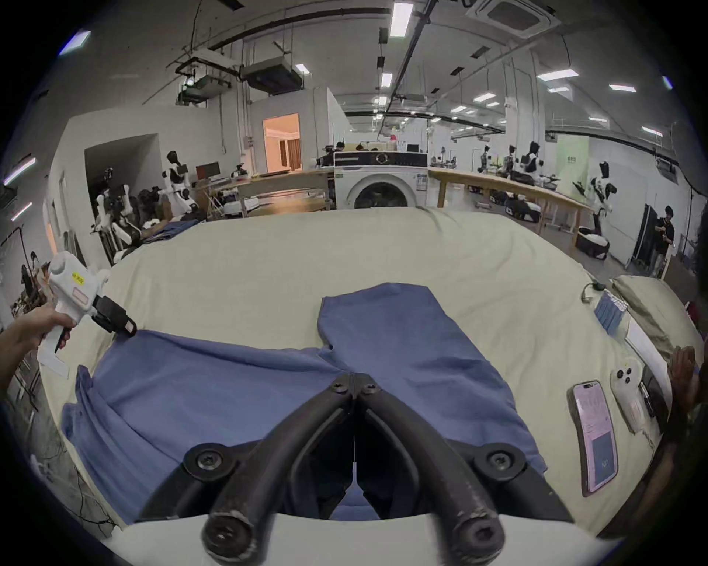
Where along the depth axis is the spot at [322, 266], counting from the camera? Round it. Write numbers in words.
Forty-four centimetres.

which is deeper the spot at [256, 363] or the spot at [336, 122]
The spot at [336, 122].

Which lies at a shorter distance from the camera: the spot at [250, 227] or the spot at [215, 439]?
The spot at [215, 439].

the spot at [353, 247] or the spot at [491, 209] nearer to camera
The spot at [353, 247].

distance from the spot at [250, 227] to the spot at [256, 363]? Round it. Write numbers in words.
Sixty-nine centimetres.

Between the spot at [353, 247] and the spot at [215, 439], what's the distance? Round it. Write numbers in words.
Forty-seven centimetres.

